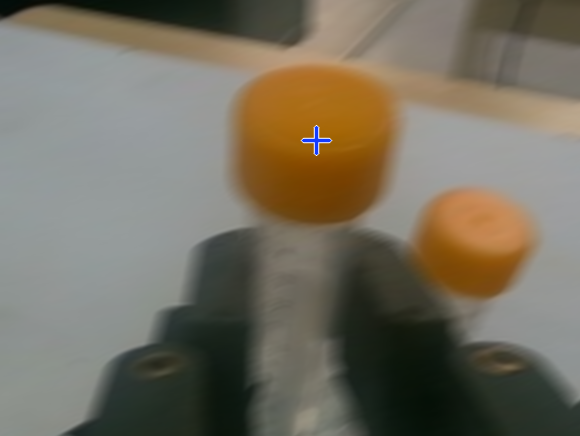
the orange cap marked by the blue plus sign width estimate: 17 millimeters.
